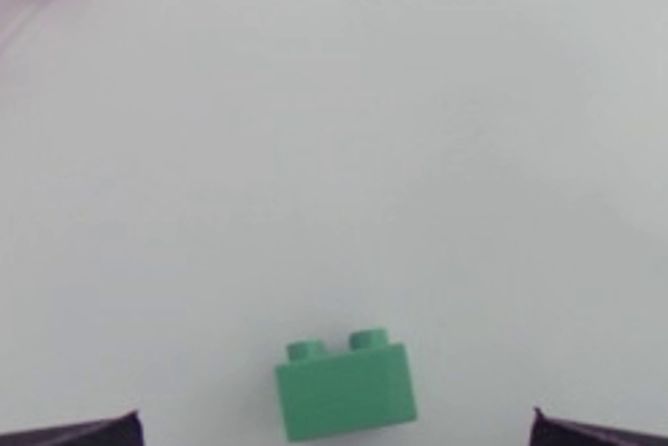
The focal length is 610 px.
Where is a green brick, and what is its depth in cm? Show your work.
Pixel: (344, 390)
Edges: (278, 395), (409, 373)
Size in the image = √((409 - 278)² + (395 - 373)²) = 133 px
Real size ≈ 3.1 cm
Depth = focal length · real size / size in the image = 610 · 3.1 / 133 = 14.2 cm
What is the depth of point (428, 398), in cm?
17.2
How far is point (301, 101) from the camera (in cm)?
18.4
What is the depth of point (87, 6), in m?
0.189
